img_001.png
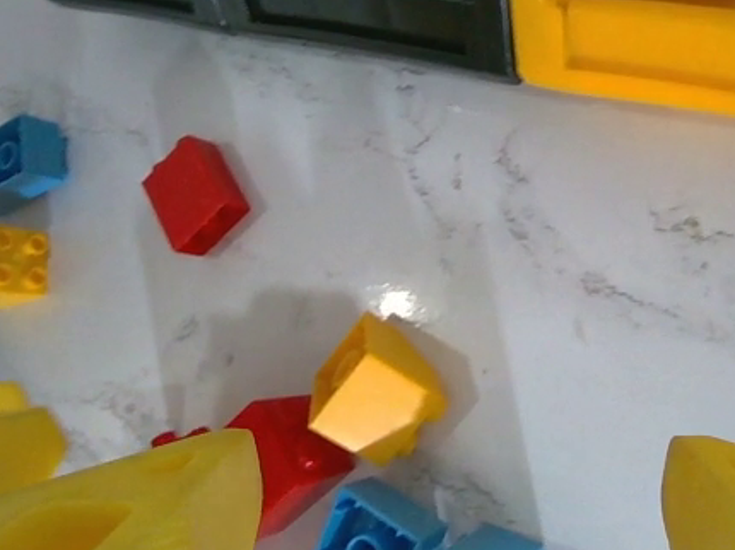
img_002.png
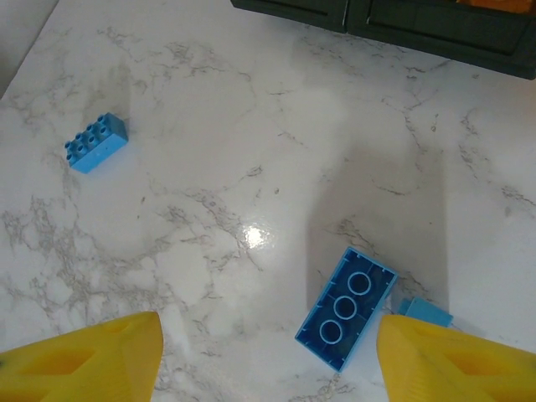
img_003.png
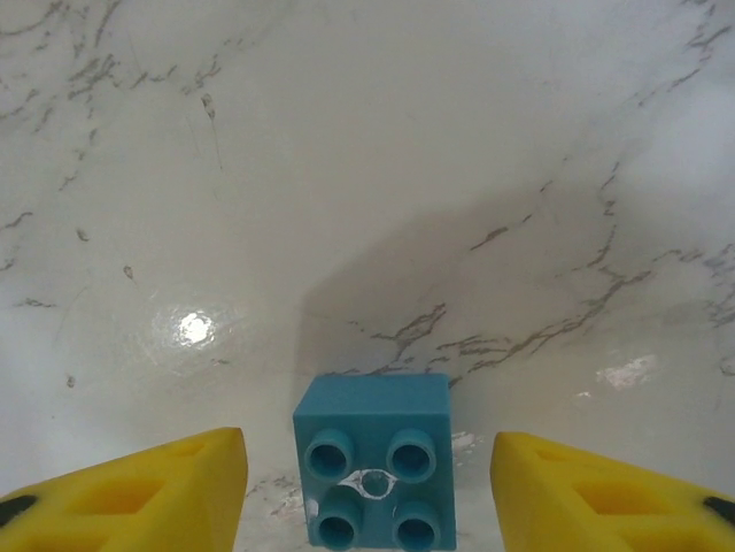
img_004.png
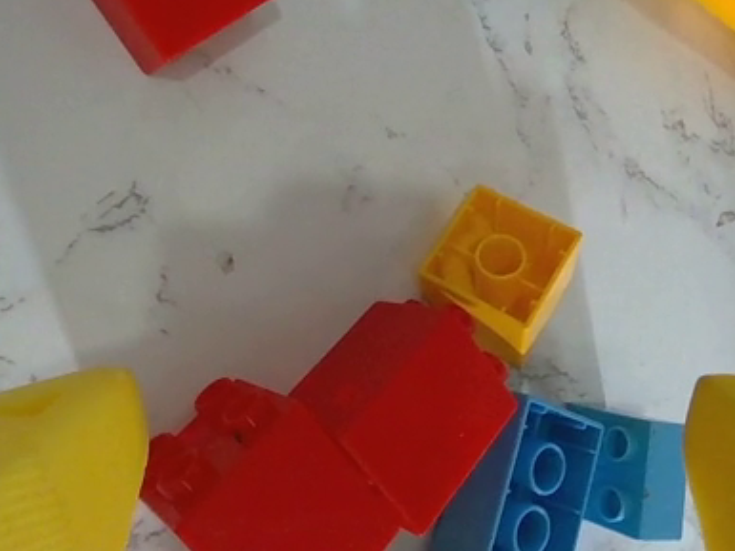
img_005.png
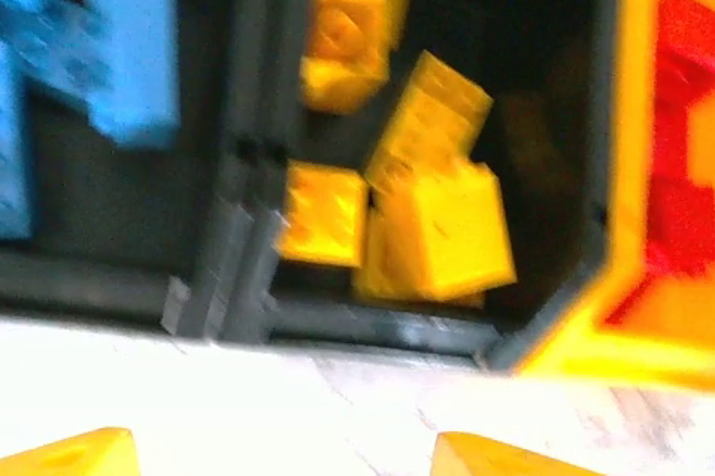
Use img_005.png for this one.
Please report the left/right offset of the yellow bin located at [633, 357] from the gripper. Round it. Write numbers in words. Right by fourteen centimetres
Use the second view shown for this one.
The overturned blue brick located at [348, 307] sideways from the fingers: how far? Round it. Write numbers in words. Right by five centimetres
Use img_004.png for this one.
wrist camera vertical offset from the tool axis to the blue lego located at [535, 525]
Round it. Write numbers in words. Down by ten centimetres
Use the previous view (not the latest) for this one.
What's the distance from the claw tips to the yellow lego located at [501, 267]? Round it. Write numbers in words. Ten centimetres
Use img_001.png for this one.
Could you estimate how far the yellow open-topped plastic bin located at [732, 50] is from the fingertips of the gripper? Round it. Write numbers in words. Twelve centimetres
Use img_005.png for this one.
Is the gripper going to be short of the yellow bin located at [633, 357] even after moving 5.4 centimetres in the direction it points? Yes
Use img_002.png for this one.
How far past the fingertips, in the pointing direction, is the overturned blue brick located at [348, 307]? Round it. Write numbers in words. Eight centimetres
